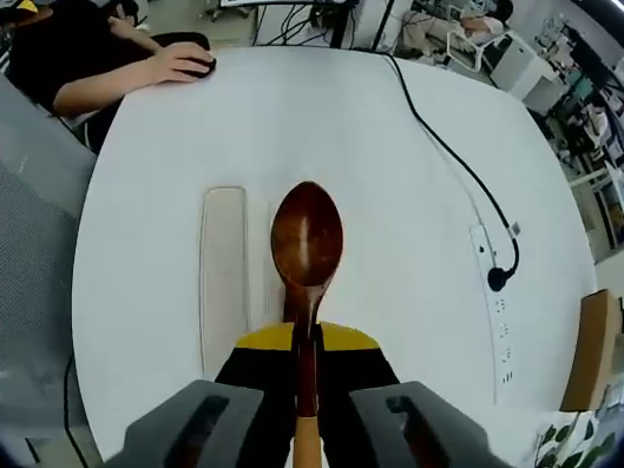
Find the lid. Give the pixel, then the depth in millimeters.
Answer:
(224,274), 257 millimeters

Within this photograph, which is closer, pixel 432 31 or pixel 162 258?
pixel 162 258

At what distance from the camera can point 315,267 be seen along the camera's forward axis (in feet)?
0.430

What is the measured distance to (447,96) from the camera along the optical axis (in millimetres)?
455

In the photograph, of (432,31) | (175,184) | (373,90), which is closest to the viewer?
(175,184)

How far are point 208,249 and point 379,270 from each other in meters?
0.198

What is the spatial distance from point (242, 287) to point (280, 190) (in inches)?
4.96

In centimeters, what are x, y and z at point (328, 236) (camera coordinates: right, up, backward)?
(0.9, -0.1, -13.7)

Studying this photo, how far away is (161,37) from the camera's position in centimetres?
65.0

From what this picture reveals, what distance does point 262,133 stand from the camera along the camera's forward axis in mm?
331

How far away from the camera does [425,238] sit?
30.9cm

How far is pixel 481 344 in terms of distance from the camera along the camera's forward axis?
0.873ft

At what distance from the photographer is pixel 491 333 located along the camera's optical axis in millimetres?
273

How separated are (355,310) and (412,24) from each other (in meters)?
1.988

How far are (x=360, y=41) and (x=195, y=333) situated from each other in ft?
6.800

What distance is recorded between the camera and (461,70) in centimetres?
180.1

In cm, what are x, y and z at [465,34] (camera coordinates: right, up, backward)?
(125.1, 152.3, -119.3)

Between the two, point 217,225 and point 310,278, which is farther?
point 217,225
